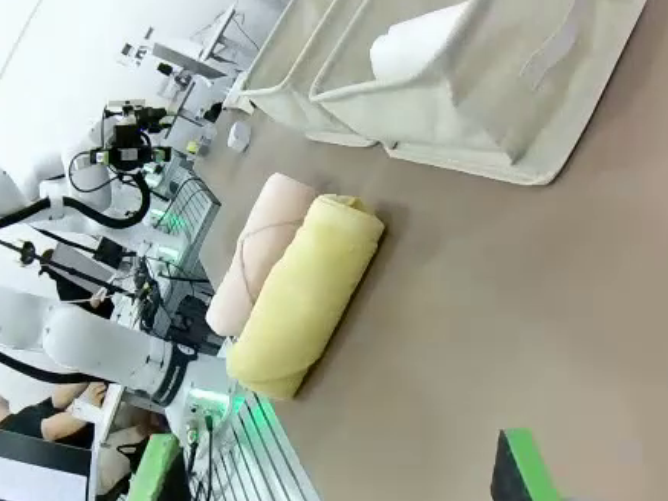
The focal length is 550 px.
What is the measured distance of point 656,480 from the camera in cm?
23.1

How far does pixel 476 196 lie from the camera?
1.531 feet

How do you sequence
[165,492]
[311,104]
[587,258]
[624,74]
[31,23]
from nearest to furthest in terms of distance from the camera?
[165,492] < [587,258] < [624,74] < [311,104] < [31,23]

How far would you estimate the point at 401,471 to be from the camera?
39.2 centimetres

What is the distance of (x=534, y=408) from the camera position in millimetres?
321

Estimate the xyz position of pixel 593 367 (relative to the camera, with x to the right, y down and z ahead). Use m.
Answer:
(0.153, 0.067, 0.297)

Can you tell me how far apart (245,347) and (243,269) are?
163mm

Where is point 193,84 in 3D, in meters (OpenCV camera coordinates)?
(-0.865, -1.033, 3.265)

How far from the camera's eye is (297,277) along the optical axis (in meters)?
0.54

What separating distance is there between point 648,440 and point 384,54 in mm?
441

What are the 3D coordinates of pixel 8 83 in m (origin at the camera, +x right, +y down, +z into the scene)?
(-2.766, -1.484, 4.042)

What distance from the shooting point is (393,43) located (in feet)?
1.75

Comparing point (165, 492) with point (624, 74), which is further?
point (624, 74)

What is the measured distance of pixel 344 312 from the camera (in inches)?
22.22

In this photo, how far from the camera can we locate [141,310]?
2.27m

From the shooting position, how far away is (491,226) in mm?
431

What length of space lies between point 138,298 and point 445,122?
226.1cm

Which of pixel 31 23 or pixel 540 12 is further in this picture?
pixel 31 23

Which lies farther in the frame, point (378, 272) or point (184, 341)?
point (184, 341)

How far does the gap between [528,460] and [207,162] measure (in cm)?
258.1

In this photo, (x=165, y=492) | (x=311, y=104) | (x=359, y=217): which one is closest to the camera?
(x=165, y=492)

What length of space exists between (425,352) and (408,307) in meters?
0.06

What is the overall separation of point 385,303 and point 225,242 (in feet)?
1.99
